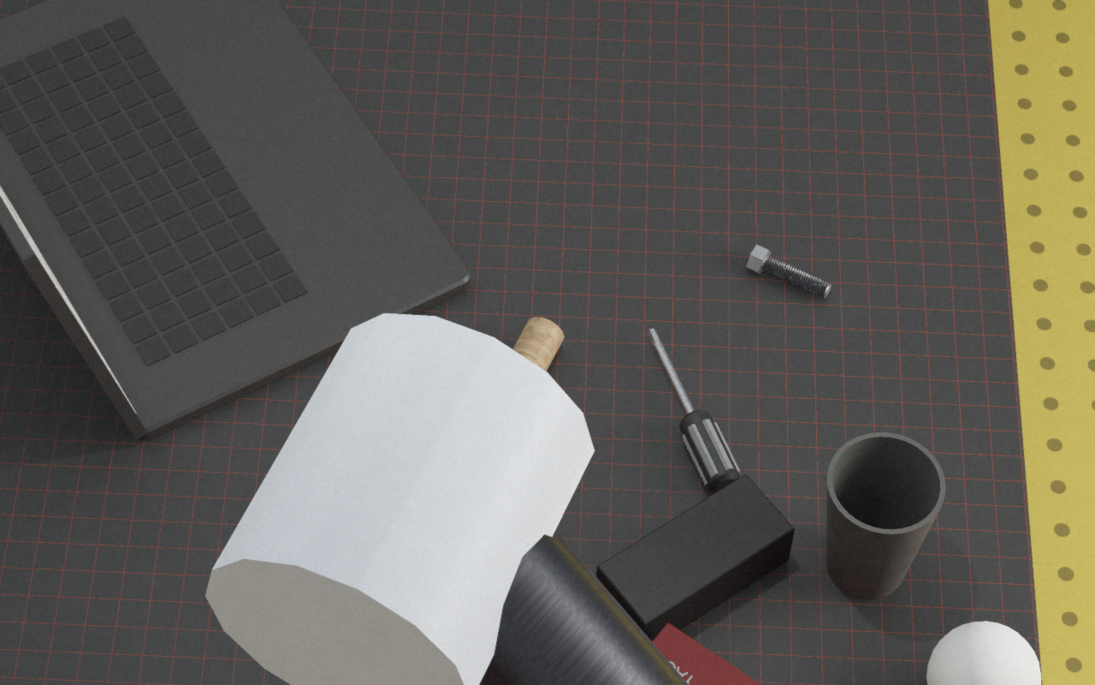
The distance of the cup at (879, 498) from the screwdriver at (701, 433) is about 12 cm.
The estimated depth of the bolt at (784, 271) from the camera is 160 cm.
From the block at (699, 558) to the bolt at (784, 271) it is 23 cm.
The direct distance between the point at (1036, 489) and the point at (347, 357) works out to 143 cm.
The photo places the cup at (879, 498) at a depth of 148 cm.
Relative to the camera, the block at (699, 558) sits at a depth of 145 cm.
